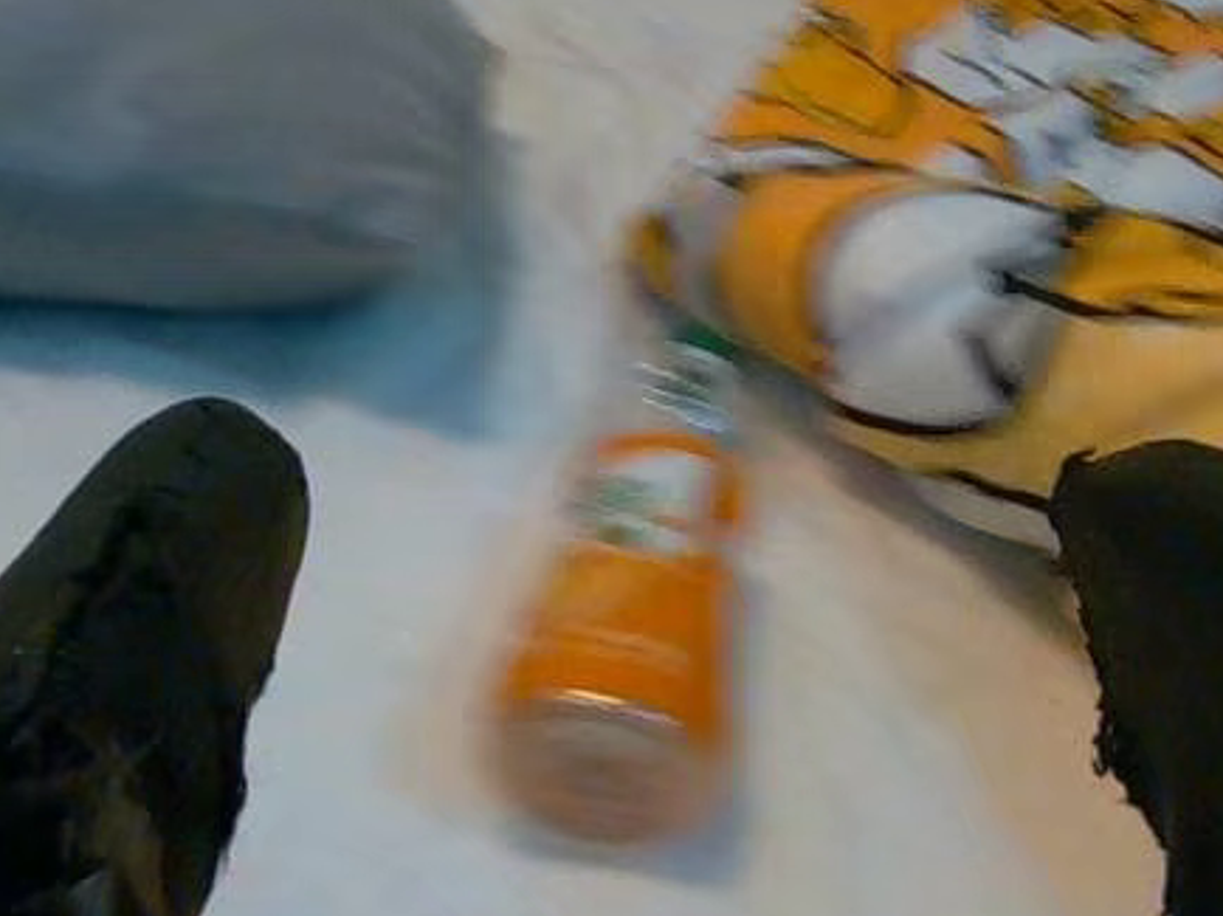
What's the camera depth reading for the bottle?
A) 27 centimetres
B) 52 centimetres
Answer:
A
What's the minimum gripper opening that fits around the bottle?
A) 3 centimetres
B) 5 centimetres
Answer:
B
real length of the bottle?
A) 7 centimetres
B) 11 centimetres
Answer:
B
